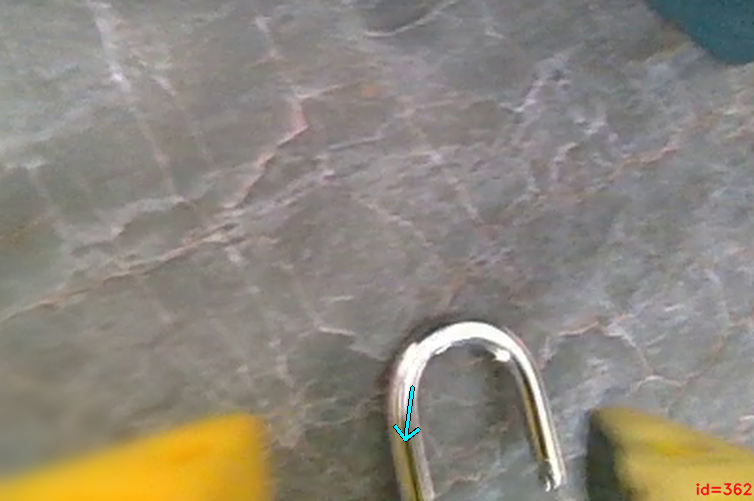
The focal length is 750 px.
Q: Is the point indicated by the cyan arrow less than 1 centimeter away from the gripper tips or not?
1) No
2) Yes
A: 1
